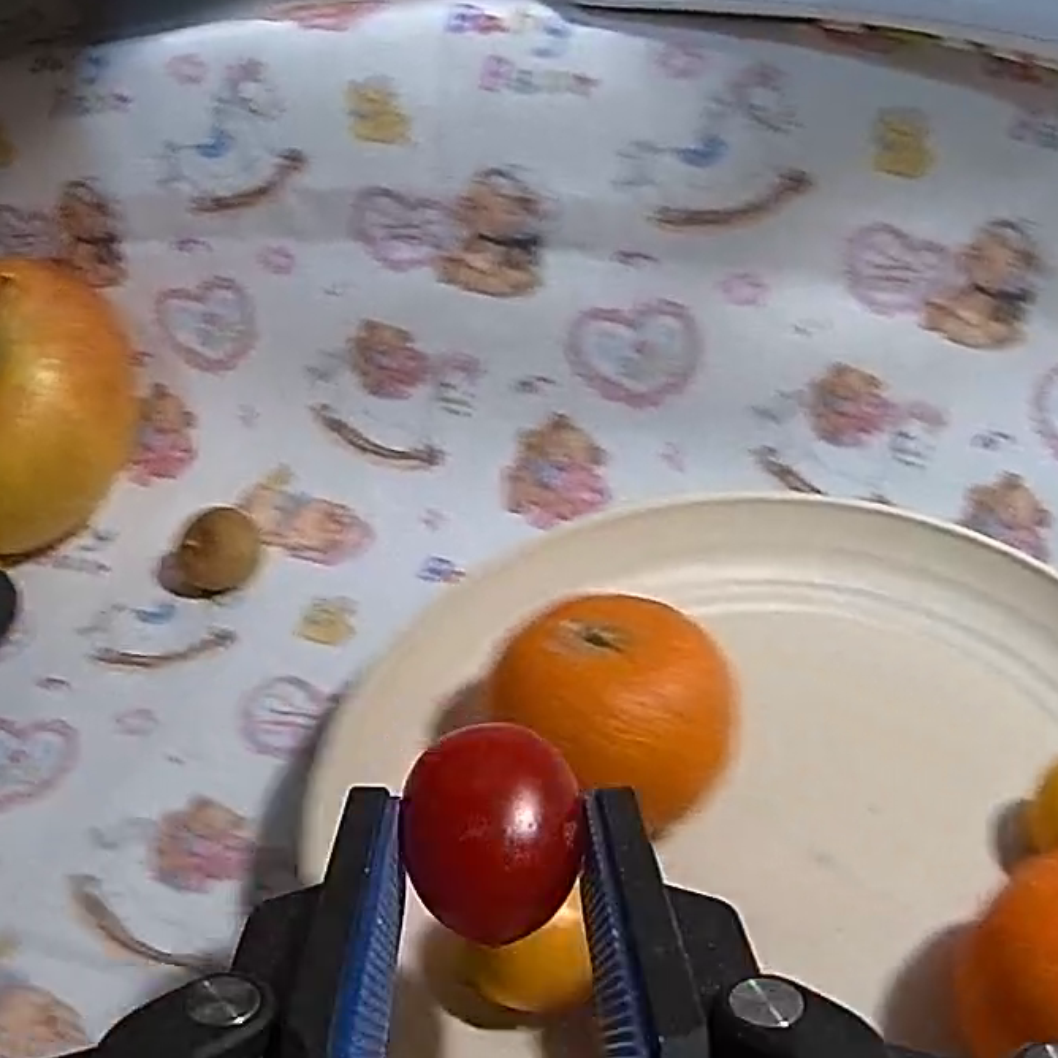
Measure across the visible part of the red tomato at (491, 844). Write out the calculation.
Actual size ≈ 2.8 cm
Edge pixels: (491, 723), (491, 944)
Apparent size = 944 - 723 = 221 px
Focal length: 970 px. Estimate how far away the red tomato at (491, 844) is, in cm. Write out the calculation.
Depth = focal length · actual size / apparent size = 970 · 2.8 / 221 = 12.3 cm
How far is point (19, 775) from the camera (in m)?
0.213
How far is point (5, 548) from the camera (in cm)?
26.0
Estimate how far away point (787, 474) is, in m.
0.266
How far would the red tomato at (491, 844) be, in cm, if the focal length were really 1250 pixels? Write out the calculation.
Depth = focal length · actual size / apparent size = 1250 · 2.8 / 221 = 15.8 cm
